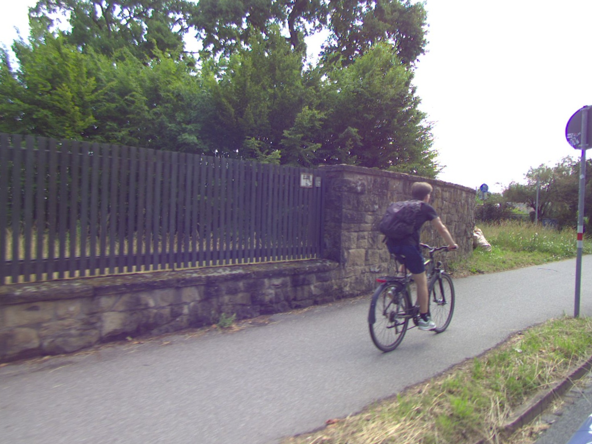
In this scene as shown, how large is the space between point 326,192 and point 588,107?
376cm

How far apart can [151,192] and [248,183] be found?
4.36ft

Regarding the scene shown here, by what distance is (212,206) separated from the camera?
193 inches

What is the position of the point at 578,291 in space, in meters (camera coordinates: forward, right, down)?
(7.76, 5.27, 1.25)

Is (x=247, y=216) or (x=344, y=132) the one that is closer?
(x=247, y=216)

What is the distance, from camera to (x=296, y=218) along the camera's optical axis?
587 cm

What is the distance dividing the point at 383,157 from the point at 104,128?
1172 centimetres

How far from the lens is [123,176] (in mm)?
4102

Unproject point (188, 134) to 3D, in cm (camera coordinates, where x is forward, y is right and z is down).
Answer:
(1389, -376, -293)

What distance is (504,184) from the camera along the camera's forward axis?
88.7 feet

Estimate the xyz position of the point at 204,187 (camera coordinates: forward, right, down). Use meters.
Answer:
(4.79, -1.10, -0.39)

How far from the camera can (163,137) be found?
15.7m

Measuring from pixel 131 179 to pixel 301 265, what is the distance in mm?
2488

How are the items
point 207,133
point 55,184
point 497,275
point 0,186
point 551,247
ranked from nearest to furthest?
point 0,186, point 55,184, point 497,275, point 551,247, point 207,133

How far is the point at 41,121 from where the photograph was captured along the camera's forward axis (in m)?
15.5

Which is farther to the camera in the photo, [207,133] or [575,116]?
[207,133]

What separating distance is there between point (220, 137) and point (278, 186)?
10850mm

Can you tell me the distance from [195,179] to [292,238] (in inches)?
67.6

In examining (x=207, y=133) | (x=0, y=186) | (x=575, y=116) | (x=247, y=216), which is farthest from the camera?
(x=207, y=133)

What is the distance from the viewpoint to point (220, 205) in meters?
4.99

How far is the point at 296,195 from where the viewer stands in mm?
5832

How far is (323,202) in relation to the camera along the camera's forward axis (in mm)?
6196

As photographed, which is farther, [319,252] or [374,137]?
[374,137]
